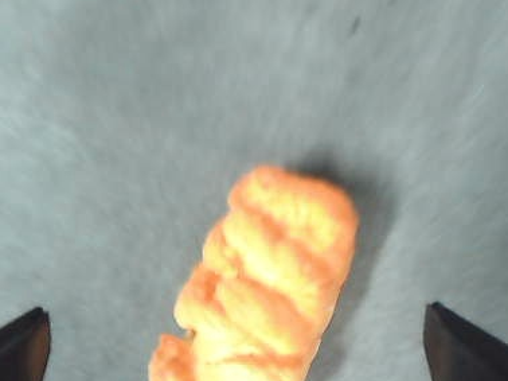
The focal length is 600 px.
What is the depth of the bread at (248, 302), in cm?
23.8
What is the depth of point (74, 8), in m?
0.347
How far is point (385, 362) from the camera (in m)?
0.244
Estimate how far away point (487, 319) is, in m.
0.235
